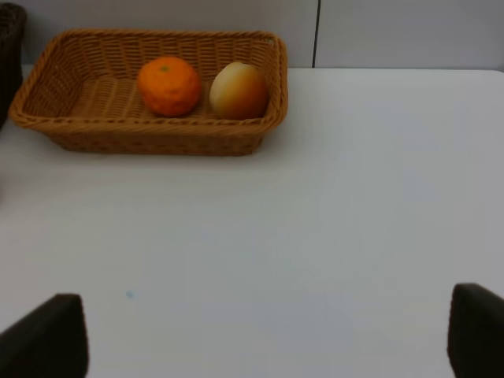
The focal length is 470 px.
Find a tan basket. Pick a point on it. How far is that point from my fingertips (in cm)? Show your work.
Where the fingertips would meet: at (269, 314), depth ≈ 12.0 cm
Tan basket: at (149, 141), depth ≈ 52.9 cm
Ahead = object depth − fingertip depth = 52.9 − 12.0 = 40.9 cm
Right of the fingertips ≈ -11.8 cm
Down from the fingertips ≈ -8.7 cm
Straight-line distance = √(ahead² + right² + down²) = √(40.9² + (-11.8)² + (-8.7)²) = 43.4 cm
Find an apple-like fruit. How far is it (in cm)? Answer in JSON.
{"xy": [239, 90], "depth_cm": 52.5}
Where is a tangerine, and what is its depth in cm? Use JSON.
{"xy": [169, 86], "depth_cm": 55.6}
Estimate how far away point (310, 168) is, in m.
0.544
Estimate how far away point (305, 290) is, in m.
0.432
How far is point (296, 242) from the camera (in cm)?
47.0
